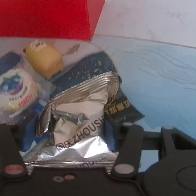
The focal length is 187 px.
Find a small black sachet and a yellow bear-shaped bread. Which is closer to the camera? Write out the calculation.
Small black sachet: at (122, 106), depth ≈ 21.2 cm
Yellow bear-shaped bread: at (44, 59), depth ≈ 28.2 cm
Compare the depths: 21.2 < 28.2
Closer: small black sachet
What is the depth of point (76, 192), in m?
0.047
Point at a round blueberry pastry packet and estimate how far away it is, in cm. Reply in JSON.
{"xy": [14, 91], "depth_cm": 23.9}
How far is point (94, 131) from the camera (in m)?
0.119
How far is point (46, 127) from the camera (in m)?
0.128
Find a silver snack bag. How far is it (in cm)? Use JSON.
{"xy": [77, 116], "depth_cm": 12.7}
